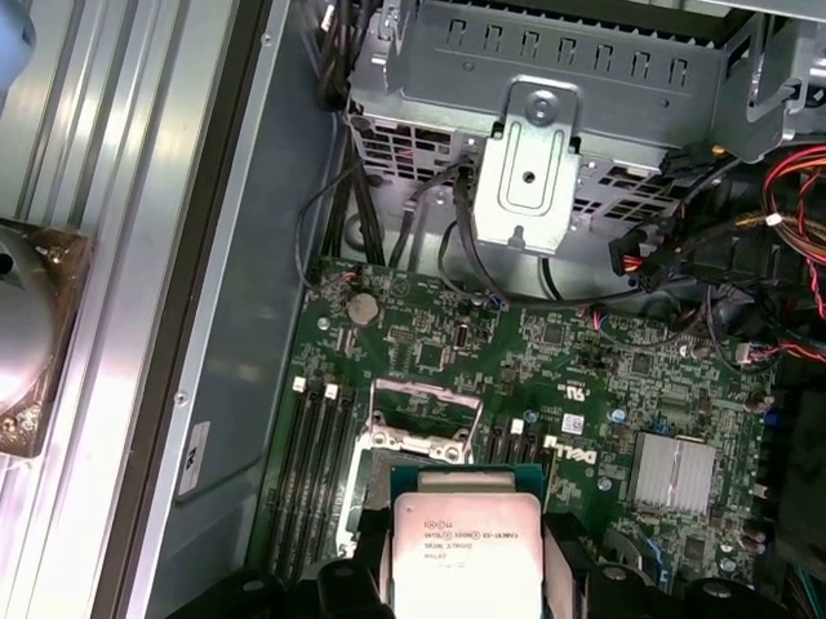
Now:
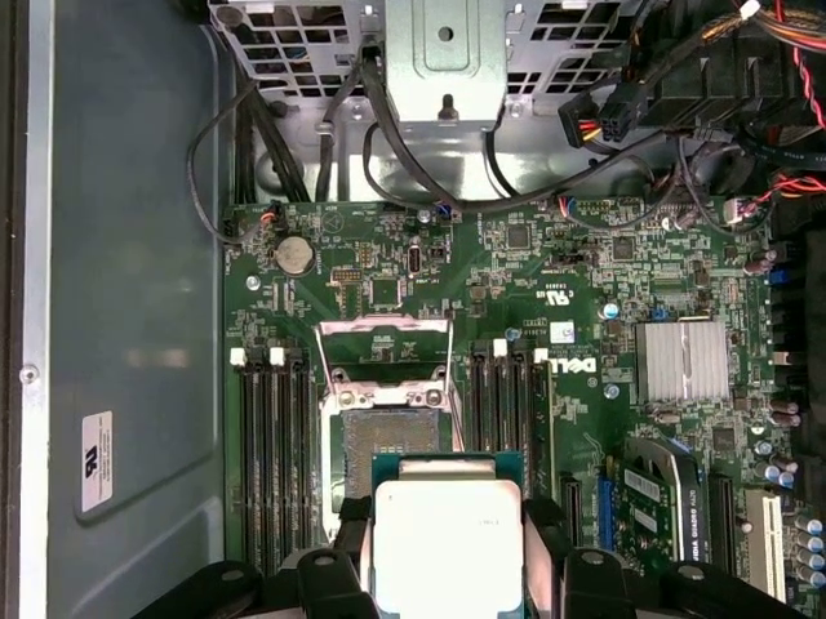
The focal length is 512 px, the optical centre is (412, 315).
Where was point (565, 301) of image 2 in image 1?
[581, 397]
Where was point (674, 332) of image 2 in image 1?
[669, 446]
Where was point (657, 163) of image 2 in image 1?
[687, 295]
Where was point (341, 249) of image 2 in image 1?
[402, 312]
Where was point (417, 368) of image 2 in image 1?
[443, 426]
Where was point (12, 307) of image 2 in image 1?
[179, 347]
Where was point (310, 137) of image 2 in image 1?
[395, 208]
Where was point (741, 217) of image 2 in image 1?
[750, 360]
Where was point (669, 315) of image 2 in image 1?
[669, 430]
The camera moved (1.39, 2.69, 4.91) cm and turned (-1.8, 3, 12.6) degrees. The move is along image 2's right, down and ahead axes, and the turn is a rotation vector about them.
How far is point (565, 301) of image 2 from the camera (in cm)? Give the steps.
Match in image 1: (581, 397)
Lens distortion: small
Without the rotation = (581, 397) rotated by (1.8, -3, -12.6) degrees = (563, 344)
Shift in y = 344 − 301 = 43 px
Pixels from centre = 344 − 315 = 29 px
Depth = (focal length × move down − pixels from centre × move ahead) ÷ shift = (512 × 2.69 − 29 × 4.91) ÷ 43 = (1377.28 − 142.39) ÷ 43 = 1234.89 ÷ 43 = 28.7 cm
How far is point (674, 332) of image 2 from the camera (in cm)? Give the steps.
Match in image 1: (669, 446)
Lens distortion: small
Without the rotation = (669, 446) rotated by (1.8, -3, -12.6) degrees = (655, 372)
Shift in y = 372 − 332 = 40 px
Pixels from centre = 372 − 315 = 57 px
Depth = (focal length × move down − pixels from centre × move ahead) ÷ shift = (512 × 2.69 − 57 × 4.91) ÷ 40 = (1377.28 − 279.87) ÷ 40 = 1097.41 ÷ 40 = 27.4 cm
